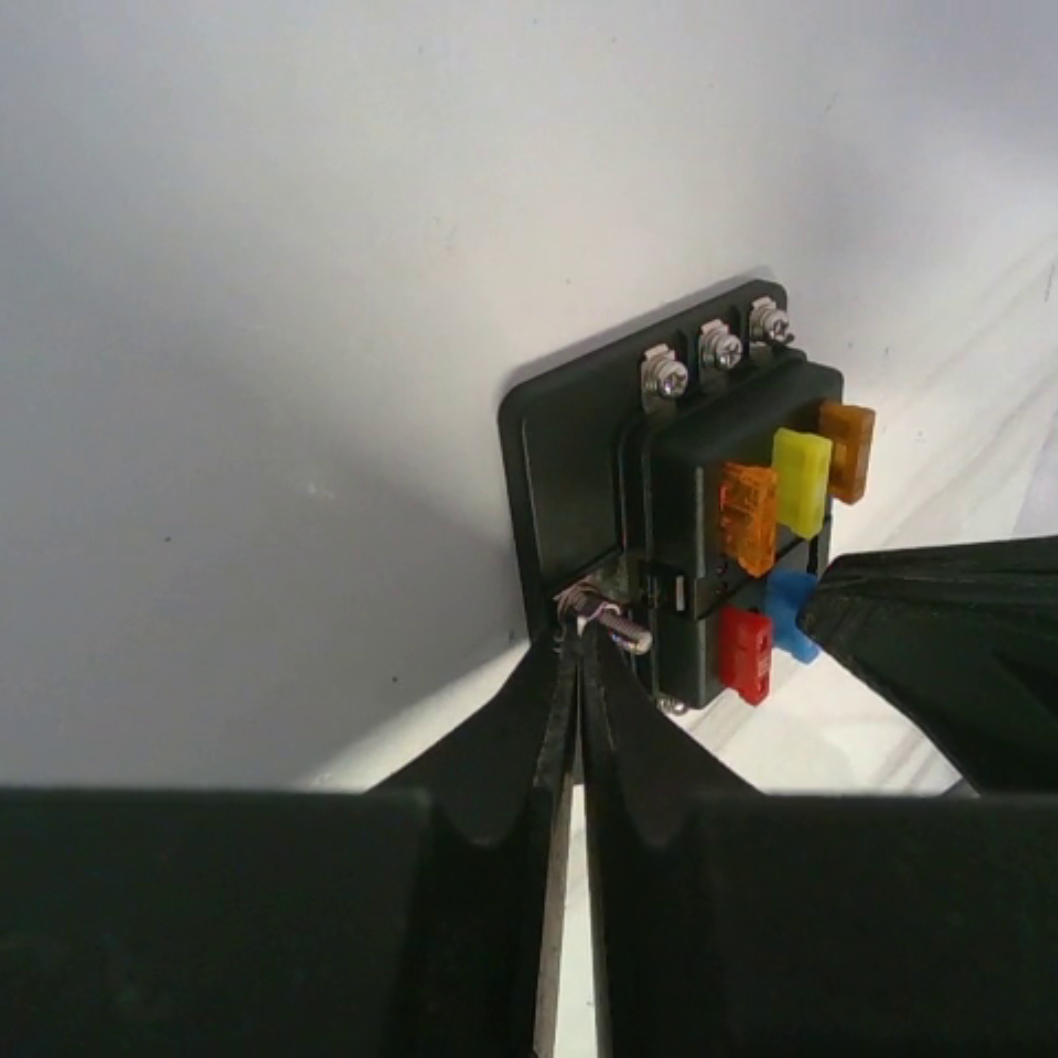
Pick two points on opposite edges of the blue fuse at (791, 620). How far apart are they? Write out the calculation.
Real size ≈ 1.7 cm
Opposite edges: (788, 568), (794, 656)
Apparent size = √((794 - 788)² + (656 - 568)²) = 88 px
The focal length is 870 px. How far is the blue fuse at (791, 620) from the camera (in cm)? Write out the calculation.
Distance from the camera = focal length × real size / apparent size = 870 × 1.7 / 88 = 16.8 cm
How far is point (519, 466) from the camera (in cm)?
13.2
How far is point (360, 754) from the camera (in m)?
0.134
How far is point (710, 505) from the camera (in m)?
0.141
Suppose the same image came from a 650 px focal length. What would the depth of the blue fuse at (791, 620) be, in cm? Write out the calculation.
Distance from the camera = focal length × real size / apparent size = 650 × 1.7 / 88 = 12.6 cm
